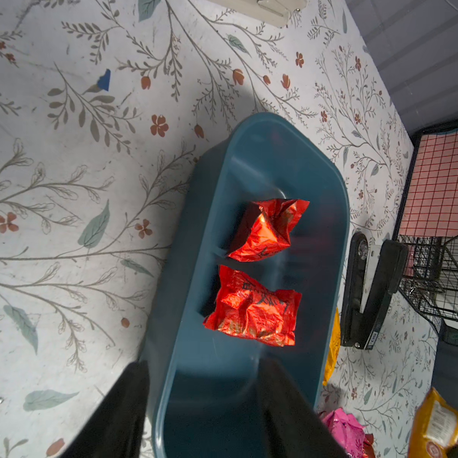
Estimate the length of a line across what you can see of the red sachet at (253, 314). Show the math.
Physical size ≈ 4.5 cm
Opposite edges: (247, 338), (262, 286)
Size in the image = sqrt((262 - 247)^2 + (338 - 286)^2) = 54 px
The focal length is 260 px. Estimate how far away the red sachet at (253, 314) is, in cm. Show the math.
Distance = focal length * physical size / size in the image = 260 * 4.5 / 54 = 21.7 cm
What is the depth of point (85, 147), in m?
0.18
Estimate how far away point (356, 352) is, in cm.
40.2
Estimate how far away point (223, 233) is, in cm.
24.5
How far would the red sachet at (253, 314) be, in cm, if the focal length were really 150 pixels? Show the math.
Distance = focal length * physical size / size in the image = 150 * 4.5 / 54 = 12.5 cm
